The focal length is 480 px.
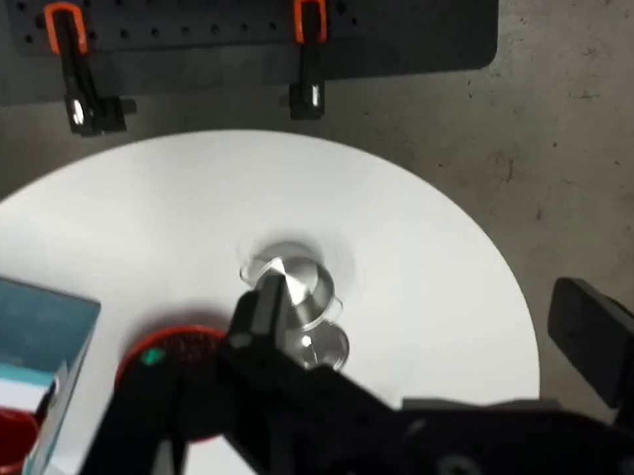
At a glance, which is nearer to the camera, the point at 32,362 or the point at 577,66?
the point at 32,362

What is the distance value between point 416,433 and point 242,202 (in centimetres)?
51.6

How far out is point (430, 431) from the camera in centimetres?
8.1

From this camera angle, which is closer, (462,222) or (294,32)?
(294,32)

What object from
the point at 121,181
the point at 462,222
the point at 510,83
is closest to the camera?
the point at 121,181

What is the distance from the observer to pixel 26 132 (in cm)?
125.7

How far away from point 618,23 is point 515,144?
1.527 ft

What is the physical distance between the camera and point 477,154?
1.505 meters

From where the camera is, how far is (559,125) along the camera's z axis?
152.5cm

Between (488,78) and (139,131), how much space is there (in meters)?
1.003

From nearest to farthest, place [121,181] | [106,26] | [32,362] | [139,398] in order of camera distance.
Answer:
[139,398] → [106,26] → [32,362] → [121,181]

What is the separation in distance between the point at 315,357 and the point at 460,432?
0.565m

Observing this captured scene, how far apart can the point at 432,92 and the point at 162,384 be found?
145.0 centimetres

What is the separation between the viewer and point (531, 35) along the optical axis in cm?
141.7

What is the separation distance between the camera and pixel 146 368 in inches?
4.06

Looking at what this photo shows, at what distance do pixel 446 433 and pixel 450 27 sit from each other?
44.1 centimetres

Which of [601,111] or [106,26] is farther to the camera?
[601,111]

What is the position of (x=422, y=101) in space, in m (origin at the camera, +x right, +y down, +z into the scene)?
(0.311, -0.404, 1.428)

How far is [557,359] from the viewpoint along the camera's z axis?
69.00 inches

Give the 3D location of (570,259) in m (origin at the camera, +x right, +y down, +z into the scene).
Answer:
(0.881, 0.077, 1.668)

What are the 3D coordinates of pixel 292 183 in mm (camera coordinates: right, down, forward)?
(-29, -65, 583)

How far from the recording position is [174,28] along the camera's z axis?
0.400 m

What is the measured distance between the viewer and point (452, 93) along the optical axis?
143.5cm
